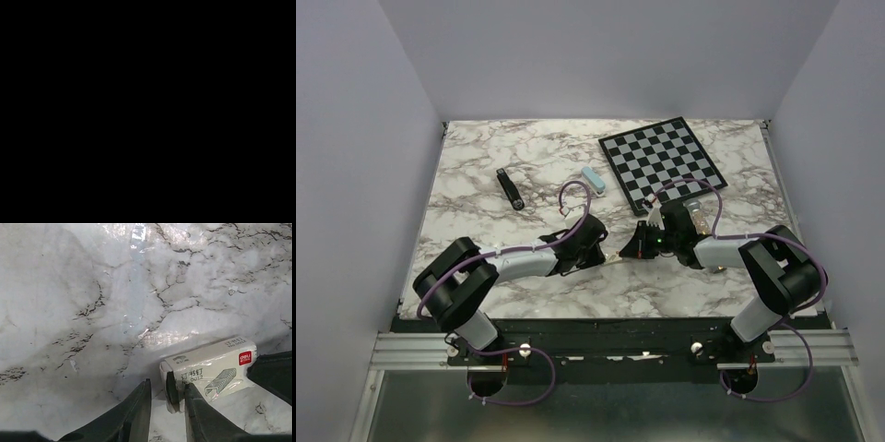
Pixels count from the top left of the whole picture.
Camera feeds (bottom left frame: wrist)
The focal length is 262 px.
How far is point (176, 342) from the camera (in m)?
0.156
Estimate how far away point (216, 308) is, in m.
0.160
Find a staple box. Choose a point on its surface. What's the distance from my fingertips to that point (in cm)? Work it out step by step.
Where the fingertips would meet: pixel (167, 388), depth ≈ 14.9 cm
Staple box: pixel (213, 371), depth ≈ 15.5 cm
Ahead = object depth - fingertip depth = 15.5 - 14.9 = 0.6 cm
Right of the fingertips ≈ 2.7 cm
Down from the fingertips ≈ -0.9 cm
Total distance = √(ahead² + right² + down²) = √(0.6² + 2.7² + (-0.9)²) = 2.9 cm
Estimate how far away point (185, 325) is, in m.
0.155
